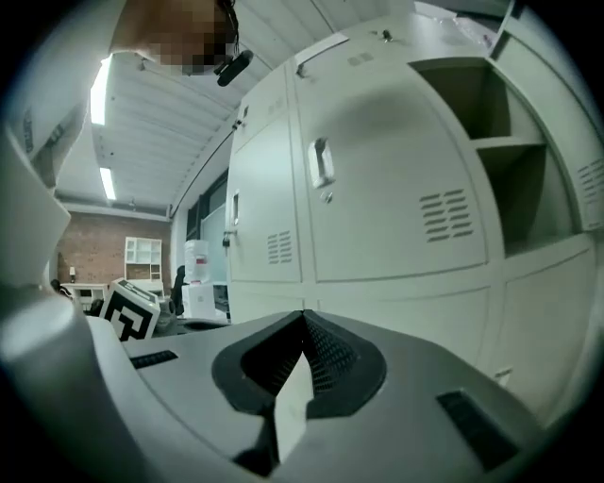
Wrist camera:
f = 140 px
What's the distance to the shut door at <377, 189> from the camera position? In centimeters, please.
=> 19.4cm.
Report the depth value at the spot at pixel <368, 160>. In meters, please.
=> 0.201m.
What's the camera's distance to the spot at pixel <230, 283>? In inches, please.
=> 15.7in.
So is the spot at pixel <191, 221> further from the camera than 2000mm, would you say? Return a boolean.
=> True
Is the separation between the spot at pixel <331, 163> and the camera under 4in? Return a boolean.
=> False
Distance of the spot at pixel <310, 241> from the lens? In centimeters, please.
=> 25.3cm.
